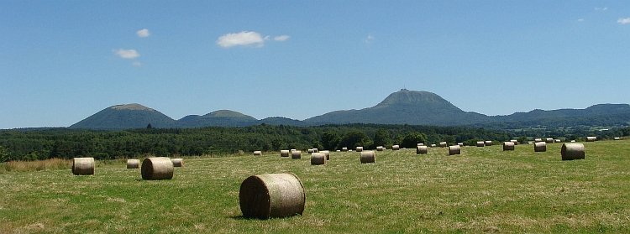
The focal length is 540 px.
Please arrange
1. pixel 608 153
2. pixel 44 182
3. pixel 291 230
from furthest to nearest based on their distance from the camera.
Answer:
pixel 608 153 > pixel 44 182 > pixel 291 230

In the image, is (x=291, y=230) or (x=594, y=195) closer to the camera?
(x=291, y=230)

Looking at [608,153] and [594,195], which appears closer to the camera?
[594,195]

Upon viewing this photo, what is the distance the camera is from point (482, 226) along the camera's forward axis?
12039 mm

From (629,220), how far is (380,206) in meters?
6.14

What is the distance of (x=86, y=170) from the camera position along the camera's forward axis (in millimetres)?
29938

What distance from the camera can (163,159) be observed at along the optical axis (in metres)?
26.6

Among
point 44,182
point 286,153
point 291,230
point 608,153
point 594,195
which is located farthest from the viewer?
point 286,153

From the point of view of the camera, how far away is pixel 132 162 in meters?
37.7

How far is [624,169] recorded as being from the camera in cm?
2466

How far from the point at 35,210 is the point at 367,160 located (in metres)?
25.5

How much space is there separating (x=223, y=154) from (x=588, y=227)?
5469 cm

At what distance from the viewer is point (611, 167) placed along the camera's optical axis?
25.9 meters

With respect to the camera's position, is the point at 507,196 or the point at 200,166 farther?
the point at 200,166

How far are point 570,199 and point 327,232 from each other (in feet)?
26.1

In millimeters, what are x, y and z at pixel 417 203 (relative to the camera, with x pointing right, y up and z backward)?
(2977, -2524, -15727)

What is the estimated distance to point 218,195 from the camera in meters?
18.9

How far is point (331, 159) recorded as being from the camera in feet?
149

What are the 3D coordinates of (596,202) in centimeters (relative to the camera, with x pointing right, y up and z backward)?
(769, -234, -1471)

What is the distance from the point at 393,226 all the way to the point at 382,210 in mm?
2282

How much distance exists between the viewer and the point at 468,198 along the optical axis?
16469 mm

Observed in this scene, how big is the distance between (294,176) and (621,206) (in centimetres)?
856

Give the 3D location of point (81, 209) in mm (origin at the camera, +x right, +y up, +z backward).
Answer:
(-6905, -2737, -15969)
